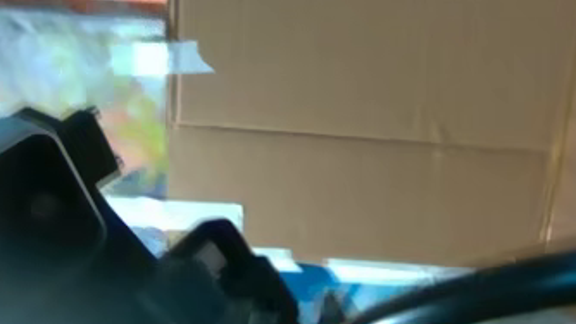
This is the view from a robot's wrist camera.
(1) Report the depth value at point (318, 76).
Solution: 85.6 centimetres
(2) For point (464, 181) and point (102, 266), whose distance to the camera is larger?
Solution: Point (464, 181)
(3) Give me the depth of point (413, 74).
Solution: 84.2 centimetres
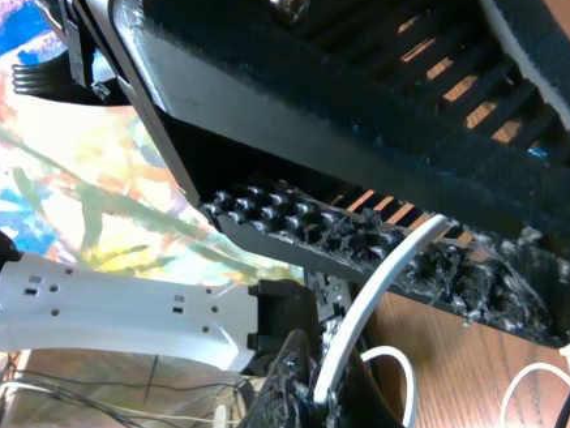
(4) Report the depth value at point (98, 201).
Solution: 103.5 centimetres
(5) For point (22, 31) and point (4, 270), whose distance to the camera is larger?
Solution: Point (22, 31)
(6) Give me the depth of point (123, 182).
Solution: 99.5 centimetres
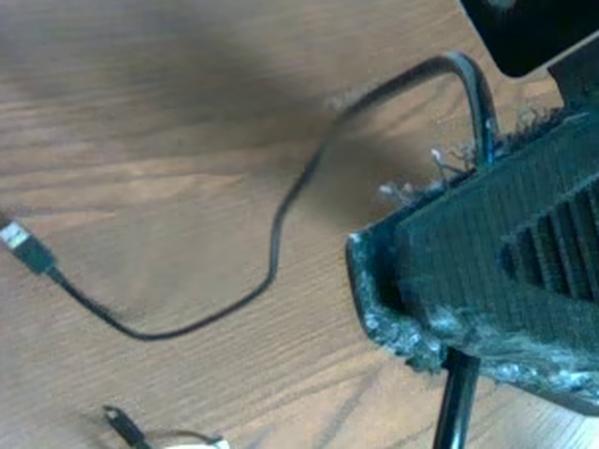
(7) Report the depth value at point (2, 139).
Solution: 45.9 centimetres
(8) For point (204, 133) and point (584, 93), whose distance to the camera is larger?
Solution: Point (204, 133)
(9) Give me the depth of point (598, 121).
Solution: 9.9 centimetres
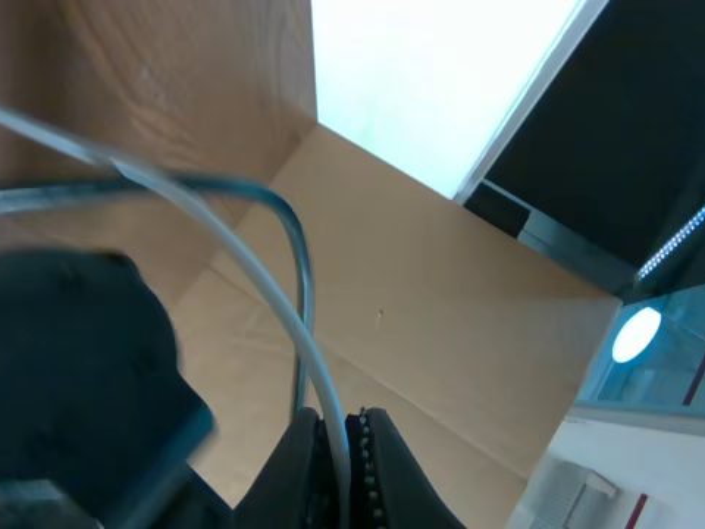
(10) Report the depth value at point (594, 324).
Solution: 98.4 centimetres
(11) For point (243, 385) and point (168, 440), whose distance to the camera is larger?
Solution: Point (243, 385)
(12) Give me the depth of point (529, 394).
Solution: 94.5 centimetres
